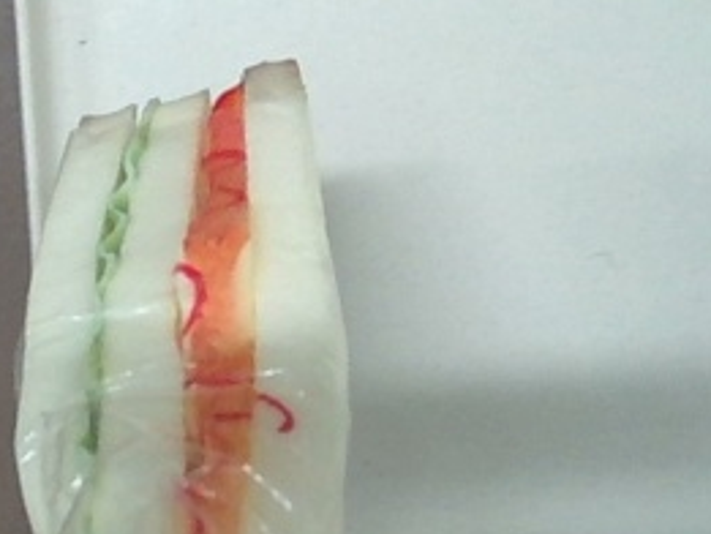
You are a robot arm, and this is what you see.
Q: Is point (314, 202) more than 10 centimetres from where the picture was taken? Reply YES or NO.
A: YES.
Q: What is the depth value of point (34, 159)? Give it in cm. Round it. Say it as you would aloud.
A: Twenty-nine centimetres.
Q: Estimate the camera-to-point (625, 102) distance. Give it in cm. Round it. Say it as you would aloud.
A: Thirty centimetres.
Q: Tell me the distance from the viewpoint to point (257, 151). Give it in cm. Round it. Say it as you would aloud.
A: Nineteen centimetres.
